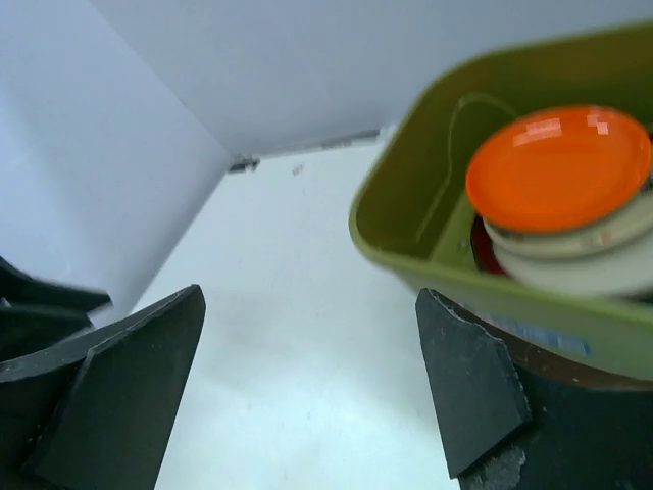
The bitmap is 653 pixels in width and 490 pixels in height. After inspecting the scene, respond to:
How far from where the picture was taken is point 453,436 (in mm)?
108

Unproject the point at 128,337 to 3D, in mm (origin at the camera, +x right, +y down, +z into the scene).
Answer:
(-47, 20, 93)

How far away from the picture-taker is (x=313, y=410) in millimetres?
467

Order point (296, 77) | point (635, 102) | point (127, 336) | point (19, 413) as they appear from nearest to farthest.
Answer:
1. point (19, 413)
2. point (127, 336)
3. point (635, 102)
4. point (296, 77)

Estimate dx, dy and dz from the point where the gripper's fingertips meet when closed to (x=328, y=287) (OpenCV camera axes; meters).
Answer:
(0.008, 0.035, 0.420)

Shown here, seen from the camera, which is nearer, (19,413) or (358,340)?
(19,413)

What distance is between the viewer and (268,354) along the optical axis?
0.557 m

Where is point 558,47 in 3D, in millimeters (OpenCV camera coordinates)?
(223, -196, 380)

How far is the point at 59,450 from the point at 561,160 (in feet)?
1.337

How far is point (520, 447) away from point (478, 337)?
0.028m

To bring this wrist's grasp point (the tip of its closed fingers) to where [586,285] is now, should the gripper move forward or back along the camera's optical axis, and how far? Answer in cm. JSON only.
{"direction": "forward", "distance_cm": 15.6}

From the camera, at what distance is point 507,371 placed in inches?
3.01

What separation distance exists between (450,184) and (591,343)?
0.841 ft

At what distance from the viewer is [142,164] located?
89.1 centimetres

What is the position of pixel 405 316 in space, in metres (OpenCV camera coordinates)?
(0.093, 0.078, 0.474)

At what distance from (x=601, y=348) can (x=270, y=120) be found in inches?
30.32

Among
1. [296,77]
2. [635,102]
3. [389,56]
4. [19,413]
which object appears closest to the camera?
[19,413]

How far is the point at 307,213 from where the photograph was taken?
0.701 metres

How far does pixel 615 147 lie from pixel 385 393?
31.9 cm

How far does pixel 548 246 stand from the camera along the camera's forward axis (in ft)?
1.079

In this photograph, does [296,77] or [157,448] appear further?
[296,77]

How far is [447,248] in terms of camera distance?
470mm

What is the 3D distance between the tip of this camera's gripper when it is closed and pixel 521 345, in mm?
78

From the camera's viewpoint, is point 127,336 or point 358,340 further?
point 358,340

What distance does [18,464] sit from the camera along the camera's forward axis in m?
0.064

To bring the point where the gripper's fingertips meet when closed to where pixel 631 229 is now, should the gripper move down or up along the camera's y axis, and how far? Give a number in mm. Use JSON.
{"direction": "up", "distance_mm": 33}

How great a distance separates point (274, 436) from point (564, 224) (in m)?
0.384
